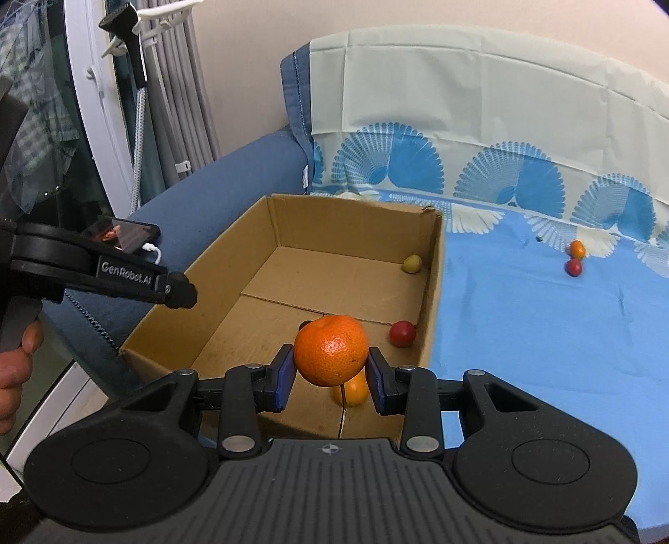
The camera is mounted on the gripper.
the depth at pixel column 260, row 162? Tell me briefly. The depth of pixel column 260, row 162 is 59.9 cm.
What's the as-the-crow-flies distance from pixel column 290, row 355 to pixel column 475, row 32? Tell me briefly. The 3D distance between pixel column 290, row 355 and pixel column 475, row 32 comes to 73.7 cm.
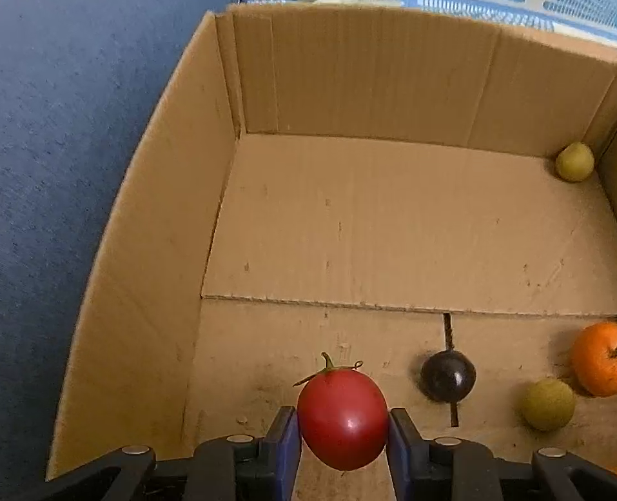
the depth at pixel column 605, row 198? Tell me briefly. The depth of pixel column 605, row 198 is 29.1 cm.
What's the as-the-crow-flies distance from pixel column 140, row 260 to pixel column 441, row 37? Tell me briefly. The 3D distance between pixel column 140, row 260 and pixel column 441, row 37 comes to 20.5 cm.
